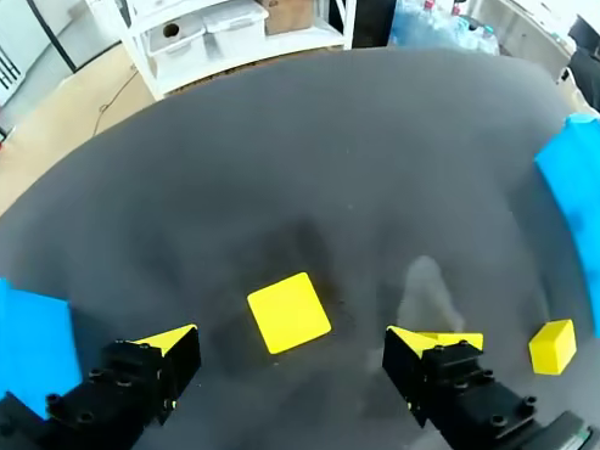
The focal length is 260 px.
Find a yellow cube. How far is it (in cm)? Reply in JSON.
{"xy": [287, 310], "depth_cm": 11.2}
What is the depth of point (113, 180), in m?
0.173
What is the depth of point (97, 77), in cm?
138.9
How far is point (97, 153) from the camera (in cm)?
18.5
